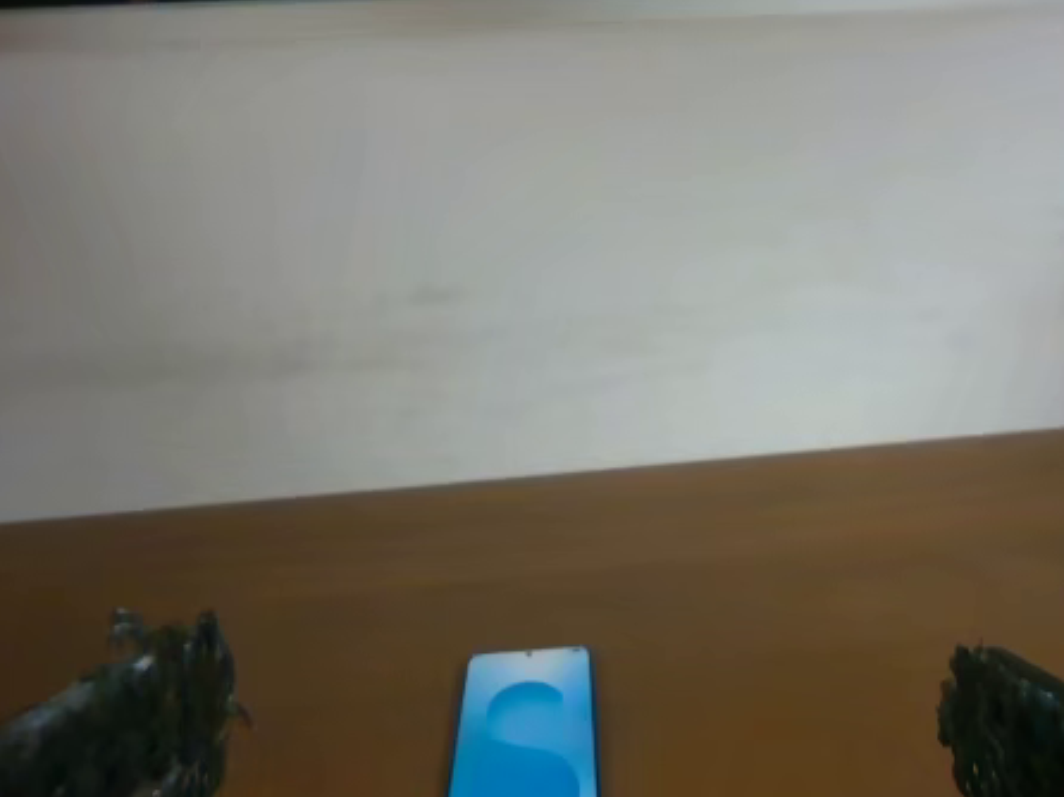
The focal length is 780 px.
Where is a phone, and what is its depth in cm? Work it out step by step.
Location: (523, 755)
Endpoints: (456, 740), (592, 740)
Size in the image = 592 − 456 = 136 px
Real size ≈ 7.3 cm
Depth = focal length × real size / size in the image = 780 × 7.3 / 136 = 41.9 cm
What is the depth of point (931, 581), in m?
0.53
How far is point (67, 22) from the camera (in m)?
0.52
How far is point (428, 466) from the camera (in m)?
0.68
